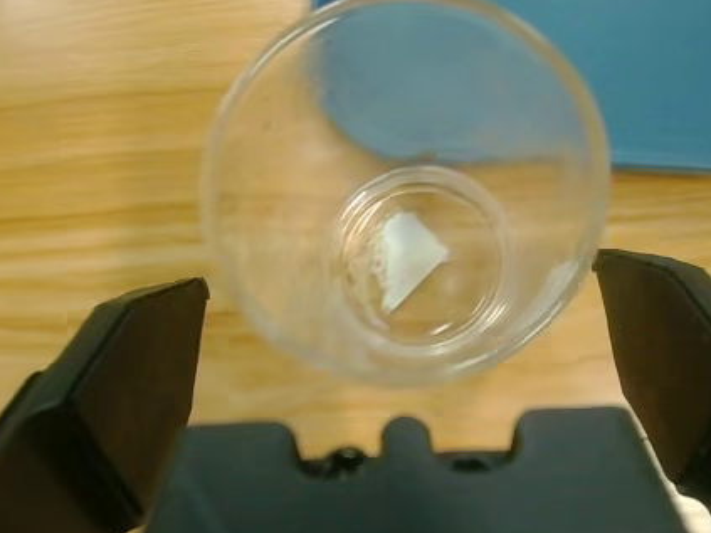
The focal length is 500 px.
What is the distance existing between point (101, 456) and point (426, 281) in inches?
4.33

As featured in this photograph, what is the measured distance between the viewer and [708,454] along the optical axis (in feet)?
0.244

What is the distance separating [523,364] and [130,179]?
153 millimetres

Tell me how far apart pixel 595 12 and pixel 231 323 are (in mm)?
164

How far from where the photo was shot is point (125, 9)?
20.4 centimetres

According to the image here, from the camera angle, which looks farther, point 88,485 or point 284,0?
point 284,0

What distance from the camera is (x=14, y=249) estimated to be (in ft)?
0.642

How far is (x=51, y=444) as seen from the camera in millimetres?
73

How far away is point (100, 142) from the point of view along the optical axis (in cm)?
19.7

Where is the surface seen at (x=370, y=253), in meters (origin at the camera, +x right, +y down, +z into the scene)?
(0.005, -0.004, 0.169)

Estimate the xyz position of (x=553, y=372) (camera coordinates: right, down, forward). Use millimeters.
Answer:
(64, 34, 155)

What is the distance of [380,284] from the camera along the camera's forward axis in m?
0.167

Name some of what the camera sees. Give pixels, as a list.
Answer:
- clear glass tumbler [405,182]

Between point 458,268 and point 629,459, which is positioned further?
point 458,268

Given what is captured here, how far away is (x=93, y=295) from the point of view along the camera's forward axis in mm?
187

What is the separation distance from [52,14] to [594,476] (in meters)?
0.244

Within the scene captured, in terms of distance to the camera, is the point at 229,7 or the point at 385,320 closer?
the point at 385,320

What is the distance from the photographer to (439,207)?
0.552 feet
